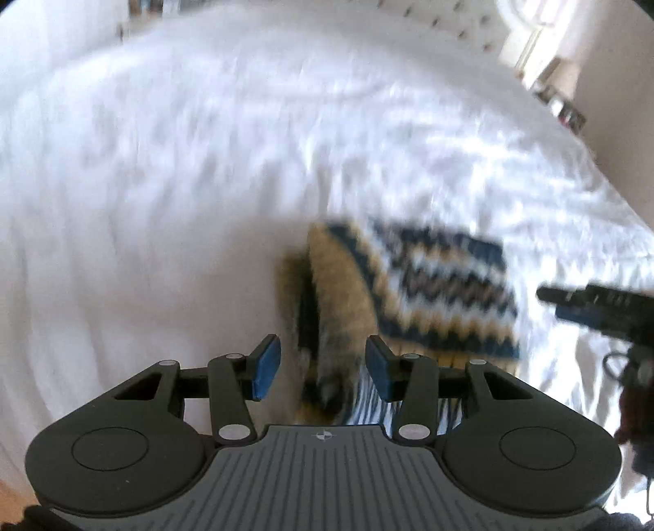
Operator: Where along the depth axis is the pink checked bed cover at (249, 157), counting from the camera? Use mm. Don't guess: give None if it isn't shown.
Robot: None
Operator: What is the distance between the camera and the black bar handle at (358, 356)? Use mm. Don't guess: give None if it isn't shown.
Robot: None
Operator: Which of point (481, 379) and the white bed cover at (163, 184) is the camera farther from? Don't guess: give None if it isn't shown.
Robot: The white bed cover at (163, 184).
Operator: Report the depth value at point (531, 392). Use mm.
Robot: Approx. 69 millimeters.
